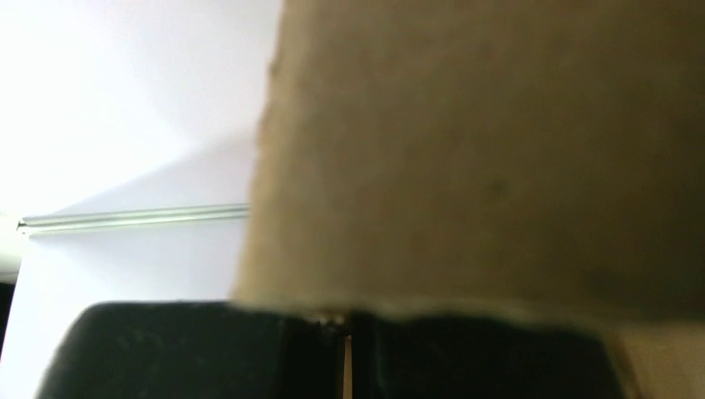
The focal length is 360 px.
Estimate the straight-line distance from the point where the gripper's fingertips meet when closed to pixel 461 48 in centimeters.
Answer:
10.3

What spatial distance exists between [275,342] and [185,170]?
0.742 m

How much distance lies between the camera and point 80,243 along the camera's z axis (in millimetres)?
850

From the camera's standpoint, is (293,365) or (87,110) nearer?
(293,365)

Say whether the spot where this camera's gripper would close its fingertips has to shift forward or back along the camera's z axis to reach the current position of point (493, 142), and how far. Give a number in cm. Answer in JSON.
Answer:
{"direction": "back", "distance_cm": 9.3}

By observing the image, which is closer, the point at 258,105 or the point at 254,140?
the point at 258,105

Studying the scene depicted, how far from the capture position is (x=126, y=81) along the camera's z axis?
0.472 meters

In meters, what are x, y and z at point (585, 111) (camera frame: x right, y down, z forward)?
(0.037, -0.013, 0.055)

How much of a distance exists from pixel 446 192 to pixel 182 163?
0.704m

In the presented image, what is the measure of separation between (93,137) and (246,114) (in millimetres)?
268

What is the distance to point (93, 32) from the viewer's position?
1.316ft

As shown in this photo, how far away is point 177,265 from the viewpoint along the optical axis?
85.9 cm

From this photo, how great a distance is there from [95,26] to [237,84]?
0.164m

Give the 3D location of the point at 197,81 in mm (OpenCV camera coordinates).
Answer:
(-203, -156, 475)

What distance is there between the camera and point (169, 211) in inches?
34.08

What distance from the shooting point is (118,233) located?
2.837ft

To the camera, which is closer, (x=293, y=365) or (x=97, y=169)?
(x=293, y=365)

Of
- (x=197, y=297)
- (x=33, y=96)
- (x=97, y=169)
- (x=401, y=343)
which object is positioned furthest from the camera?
(x=197, y=297)

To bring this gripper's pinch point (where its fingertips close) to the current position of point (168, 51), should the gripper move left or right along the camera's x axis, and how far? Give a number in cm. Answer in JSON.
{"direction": "left", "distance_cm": 21.2}

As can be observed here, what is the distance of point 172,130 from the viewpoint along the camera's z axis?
57.7 centimetres

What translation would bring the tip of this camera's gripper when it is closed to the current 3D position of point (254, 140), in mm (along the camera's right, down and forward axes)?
(-157, -116, 468)

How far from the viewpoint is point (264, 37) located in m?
0.417

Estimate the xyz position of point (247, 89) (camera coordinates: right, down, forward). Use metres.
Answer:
(-0.142, -0.151, 0.498)

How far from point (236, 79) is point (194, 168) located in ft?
0.930

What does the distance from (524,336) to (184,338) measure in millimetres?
31

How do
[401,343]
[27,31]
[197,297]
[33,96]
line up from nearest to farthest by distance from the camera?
1. [401,343]
2. [27,31]
3. [33,96]
4. [197,297]

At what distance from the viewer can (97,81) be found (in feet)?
1.543
